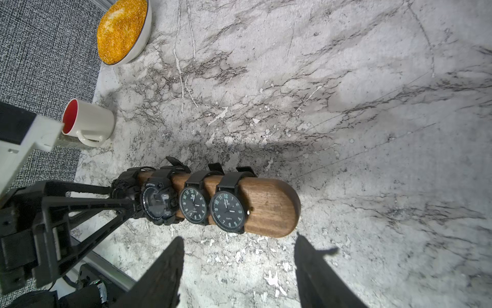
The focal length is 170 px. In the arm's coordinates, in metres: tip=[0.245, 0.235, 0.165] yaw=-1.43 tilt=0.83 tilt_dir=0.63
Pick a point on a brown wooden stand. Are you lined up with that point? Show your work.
Brown wooden stand: at (272, 201)
Spot straight below the gripper: (276, 227)
Error right in the picture ~ -0.002 m
Error up in the picture ~ 0.021 m
Picture right, in the arm's axes = (cos(yaw), sin(yaw)) = (cos(-1.43), sin(-1.43)) = (0.140, -0.990)
Picture up, in the arm's axes = (-sin(yaw), cos(yaw)) = (0.990, 0.140)
Move = error right * picture right + error up * picture up = -0.002 * (0.140, -0.990) + 0.021 * (0.990, 0.140) = (0.021, 0.005) m
New position = tip + move = (0.245, 0.235) + (0.021, 0.005) = (0.266, 0.240) m
Distance to move = sqrt(0.021**2 + 0.005**2) = 0.022 m
Lined up (within 0.02 m)? 0.022 >= 0.02, so no
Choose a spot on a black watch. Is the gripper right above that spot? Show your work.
Black watch: at (193, 196)
Spot straight below the gripper: (276, 227)
Error right in the picture ~ -0.090 m
Error up in the picture ~ 0.025 m
Picture right, in the arm's axes = (cos(yaw), sin(yaw)) = (cos(-1.43), sin(-1.43)) = (0.140, -0.990)
Picture up, in the arm's axes = (-sin(yaw), cos(yaw)) = (0.990, 0.140)
Move = error right * picture right + error up * picture up = -0.090 * (0.140, -0.990) + 0.025 * (0.990, 0.140) = (0.012, 0.093) m
New position = tip + move = (0.245, 0.235) + (0.012, 0.093) = (0.257, 0.328) m
Distance to move = sqrt(0.012**2 + 0.093**2) = 0.094 m
Lined up (within 0.02 m)? 0.094 >= 0.02, so no
